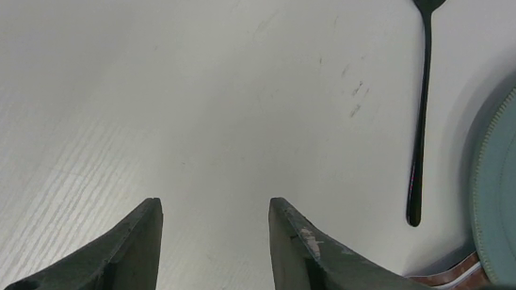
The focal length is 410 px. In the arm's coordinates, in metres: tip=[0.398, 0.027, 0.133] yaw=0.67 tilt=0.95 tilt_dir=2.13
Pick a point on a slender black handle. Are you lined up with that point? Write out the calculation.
Slender black handle: pixel (414, 187)
Where the gripper would land if it went straight down: (188, 194)
Error right in the picture ≈ 0.163 m
Error up in the picture ≈ 0.002 m
Picture right, in the arm's axes = (cos(yaw), sin(yaw)) = (cos(0.67), sin(0.67)) = (0.784, 0.621)
Picture up, in the arm's axes = (-sin(yaw), cos(yaw)) = (-0.621, 0.784)
Move = error right * picture right + error up * picture up = 0.163 * (0.784, 0.621) + 0.002 * (-0.621, 0.784) = (0.127, 0.103) m
Goal = tip + move = (0.398, 0.027) + (0.127, 0.103) = (0.525, 0.130) m
Length of the move = sqrt(0.127^2 + 0.103^2) = 0.164 m
Lined up (within 0.02 m)? 0.164 >= 0.02, so no
